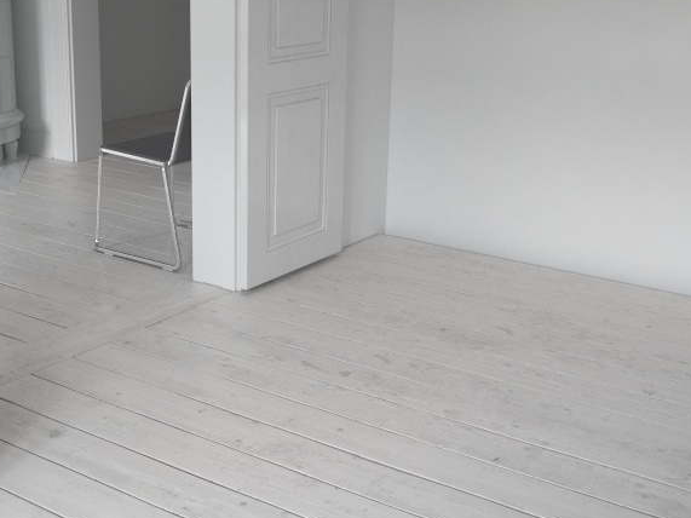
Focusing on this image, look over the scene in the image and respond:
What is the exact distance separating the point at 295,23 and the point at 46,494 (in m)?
2.12

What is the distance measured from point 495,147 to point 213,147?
1309 millimetres

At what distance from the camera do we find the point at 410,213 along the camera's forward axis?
16.4 ft

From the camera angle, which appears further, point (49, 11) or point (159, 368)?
point (49, 11)

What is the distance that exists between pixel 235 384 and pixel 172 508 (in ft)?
2.48

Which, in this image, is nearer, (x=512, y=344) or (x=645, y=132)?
(x=512, y=344)

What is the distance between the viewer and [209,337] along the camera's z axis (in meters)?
3.74

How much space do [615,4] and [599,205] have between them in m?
0.82

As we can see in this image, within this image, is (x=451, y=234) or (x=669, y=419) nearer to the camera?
(x=669, y=419)

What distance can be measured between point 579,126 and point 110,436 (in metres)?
2.42

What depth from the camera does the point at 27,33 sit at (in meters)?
6.29

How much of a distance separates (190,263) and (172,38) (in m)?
3.92

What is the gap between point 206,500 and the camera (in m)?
2.69

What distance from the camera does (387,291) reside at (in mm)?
4268

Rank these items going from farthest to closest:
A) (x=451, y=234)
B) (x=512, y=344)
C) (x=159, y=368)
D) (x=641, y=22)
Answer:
(x=451, y=234), (x=641, y=22), (x=512, y=344), (x=159, y=368)

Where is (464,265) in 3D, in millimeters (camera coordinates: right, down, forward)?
(506, 27, 4613)

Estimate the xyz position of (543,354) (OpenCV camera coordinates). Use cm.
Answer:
(67, 32, 369)

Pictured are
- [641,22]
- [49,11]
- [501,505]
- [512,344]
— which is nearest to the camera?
[501,505]

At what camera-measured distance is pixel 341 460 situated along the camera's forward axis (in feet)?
9.60

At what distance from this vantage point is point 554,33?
4.42 meters

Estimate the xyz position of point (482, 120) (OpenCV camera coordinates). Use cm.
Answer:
(60, -61, 469)

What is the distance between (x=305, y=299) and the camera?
13.6 feet

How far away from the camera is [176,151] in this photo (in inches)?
171
